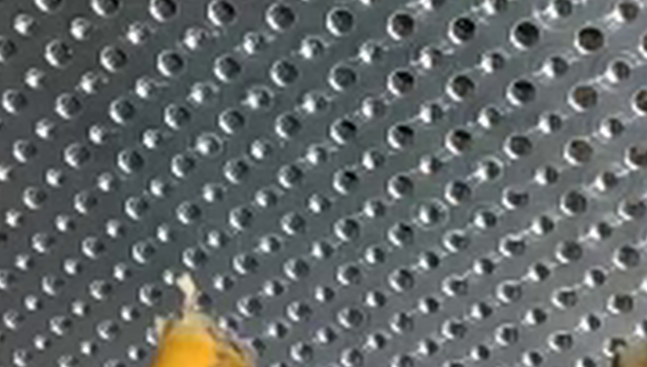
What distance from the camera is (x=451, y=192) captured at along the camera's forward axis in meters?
0.376

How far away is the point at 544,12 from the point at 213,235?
153mm

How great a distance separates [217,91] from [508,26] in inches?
4.08

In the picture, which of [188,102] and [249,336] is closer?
[188,102]

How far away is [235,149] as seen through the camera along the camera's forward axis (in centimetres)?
38.8

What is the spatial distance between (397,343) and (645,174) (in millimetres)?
119

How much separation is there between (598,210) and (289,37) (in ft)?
0.393

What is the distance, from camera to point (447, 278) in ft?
1.293

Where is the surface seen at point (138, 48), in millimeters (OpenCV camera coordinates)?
(-62, -46, 377)

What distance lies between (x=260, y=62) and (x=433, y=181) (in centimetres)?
7.2

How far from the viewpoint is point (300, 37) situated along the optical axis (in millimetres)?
360

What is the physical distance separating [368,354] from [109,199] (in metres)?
0.115

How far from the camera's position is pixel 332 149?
1.240 ft

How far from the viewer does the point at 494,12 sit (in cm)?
33.9

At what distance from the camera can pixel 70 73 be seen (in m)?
0.388

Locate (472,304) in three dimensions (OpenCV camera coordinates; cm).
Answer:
(5.5, 4.5, 39.7)

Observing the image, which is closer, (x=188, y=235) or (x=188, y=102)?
(x=188, y=102)

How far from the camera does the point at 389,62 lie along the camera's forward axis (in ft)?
1.169

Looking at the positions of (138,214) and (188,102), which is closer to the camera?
(188,102)

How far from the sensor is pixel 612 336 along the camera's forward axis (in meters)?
0.388

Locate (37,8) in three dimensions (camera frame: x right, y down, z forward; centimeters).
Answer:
(-9.6, -5.9, 37.8)
